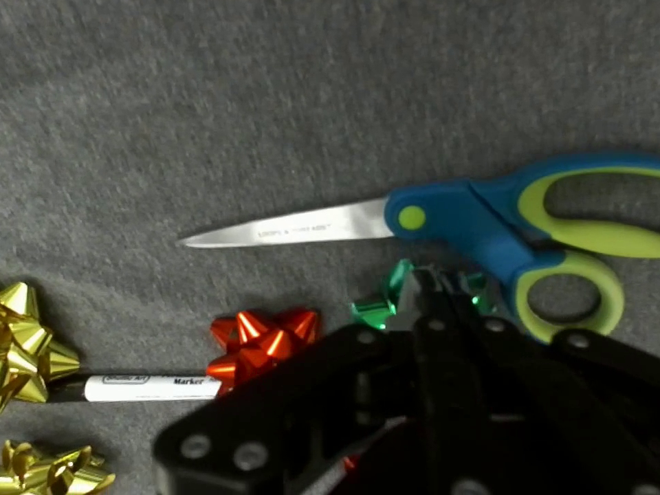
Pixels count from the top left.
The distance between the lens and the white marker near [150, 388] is 250 mm.
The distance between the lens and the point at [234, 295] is 225 mm.
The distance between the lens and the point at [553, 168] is 168 mm.
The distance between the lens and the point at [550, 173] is 168 mm.
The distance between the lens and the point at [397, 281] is 202 mm.
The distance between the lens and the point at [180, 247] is 215 mm.
